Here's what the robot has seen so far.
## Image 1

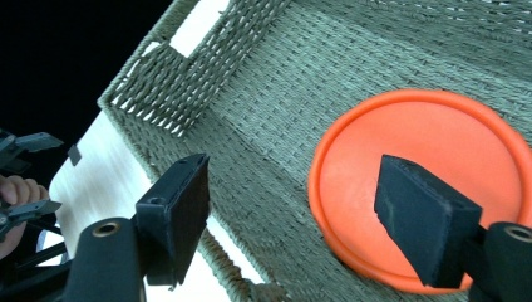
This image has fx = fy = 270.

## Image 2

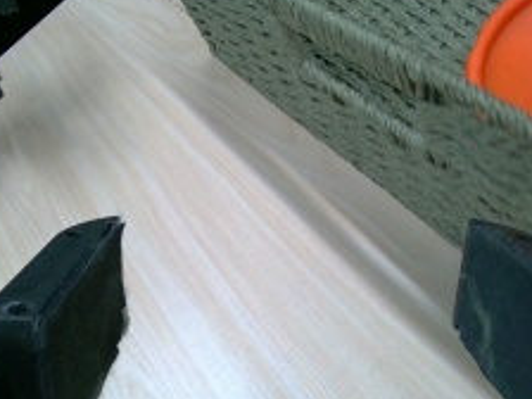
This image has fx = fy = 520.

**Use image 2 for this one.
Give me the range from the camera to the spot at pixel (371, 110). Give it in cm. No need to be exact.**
23

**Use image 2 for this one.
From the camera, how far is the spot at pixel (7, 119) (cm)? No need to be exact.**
47

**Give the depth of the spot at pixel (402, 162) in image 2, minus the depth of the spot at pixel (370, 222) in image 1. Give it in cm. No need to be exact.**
4

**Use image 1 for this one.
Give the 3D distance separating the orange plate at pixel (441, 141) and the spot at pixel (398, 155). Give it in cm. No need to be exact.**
3

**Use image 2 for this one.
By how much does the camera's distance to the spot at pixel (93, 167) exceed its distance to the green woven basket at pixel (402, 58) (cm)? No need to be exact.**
22

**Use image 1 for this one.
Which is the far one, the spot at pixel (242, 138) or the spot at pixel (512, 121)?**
spot at pixel (242, 138)

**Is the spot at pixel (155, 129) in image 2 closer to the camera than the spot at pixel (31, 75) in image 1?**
yes

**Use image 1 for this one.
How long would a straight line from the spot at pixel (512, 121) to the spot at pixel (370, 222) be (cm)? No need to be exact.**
13

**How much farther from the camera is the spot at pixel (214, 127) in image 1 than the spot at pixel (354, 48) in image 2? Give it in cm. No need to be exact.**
14

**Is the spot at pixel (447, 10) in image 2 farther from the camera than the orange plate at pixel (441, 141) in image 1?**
yes

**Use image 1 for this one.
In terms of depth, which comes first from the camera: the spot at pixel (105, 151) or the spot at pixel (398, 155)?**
spot at pixel (398, 155)

